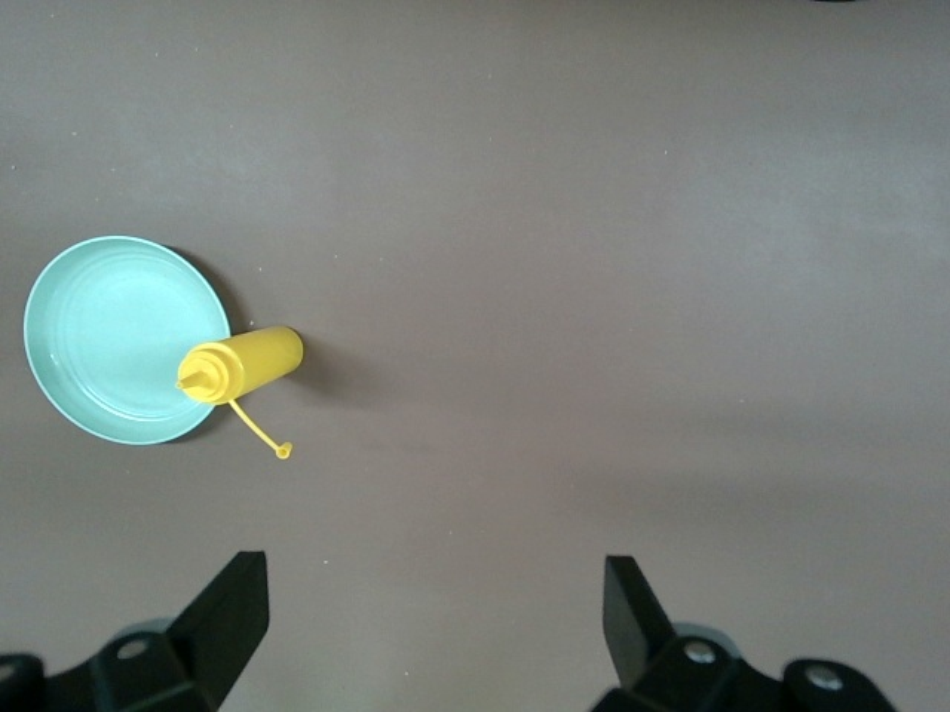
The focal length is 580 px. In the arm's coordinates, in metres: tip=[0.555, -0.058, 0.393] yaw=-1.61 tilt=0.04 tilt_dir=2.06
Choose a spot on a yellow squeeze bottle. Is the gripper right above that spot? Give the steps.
Yellow squeeze bottle: at (226, 370)
Spot straight below the gripper: (478, 364)
Gap right in the picture ≈ -0.172 m
Gap up in the picture ≈ 0.021 m
Picture right, in the arm's axes = (cos(yaw), sin(yaw)) = (cos(-1.61), sin(-1.61)) = (-0.039, -0.999)
Picture up, in the arm's axes = (-sin(yaw), cos(yaw)) = (0.999, -0.039)
Move = gap right · picture right + gap up · picture up = -0.172 · (-0.039, -0.999) + 0.021 · (0.999, -0.039) = (0.028, 0.171) m
Target = tip + move = (0.555, -0.058) + (0.028, 0.171) = (0.583, 0.113) m
Length of the move = √(0.028² + 0.171²) = 0.173 m
Lined up (within 0.02 m)? 0.173 ≥ 0.02, so no
